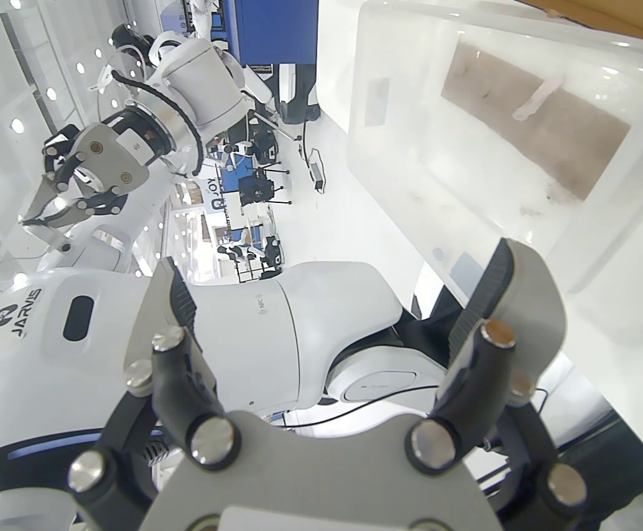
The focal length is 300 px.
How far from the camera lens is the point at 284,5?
1.171m

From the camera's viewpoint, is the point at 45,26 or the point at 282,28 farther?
the point at 45,26

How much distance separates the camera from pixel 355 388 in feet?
1.610

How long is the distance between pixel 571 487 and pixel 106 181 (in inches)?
15.11

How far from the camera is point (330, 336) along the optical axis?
46.6 centimetres

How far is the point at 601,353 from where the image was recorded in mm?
246

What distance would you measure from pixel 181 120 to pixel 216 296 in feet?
0.887

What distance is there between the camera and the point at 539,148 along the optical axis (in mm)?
251

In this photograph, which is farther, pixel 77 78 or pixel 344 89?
pixel 77 78

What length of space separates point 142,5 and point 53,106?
3298 millimetres

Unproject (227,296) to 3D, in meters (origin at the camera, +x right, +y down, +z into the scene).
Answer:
(-0.146, 0.050, 0.492)

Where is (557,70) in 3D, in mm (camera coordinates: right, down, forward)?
(193, -157, 219)

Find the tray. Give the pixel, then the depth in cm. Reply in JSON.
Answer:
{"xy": [383, 45], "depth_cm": 32.8}

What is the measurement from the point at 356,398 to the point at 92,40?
7.554 m

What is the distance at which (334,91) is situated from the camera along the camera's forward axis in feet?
1.960

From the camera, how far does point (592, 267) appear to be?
0.775 feet

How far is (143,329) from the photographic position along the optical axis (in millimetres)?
90
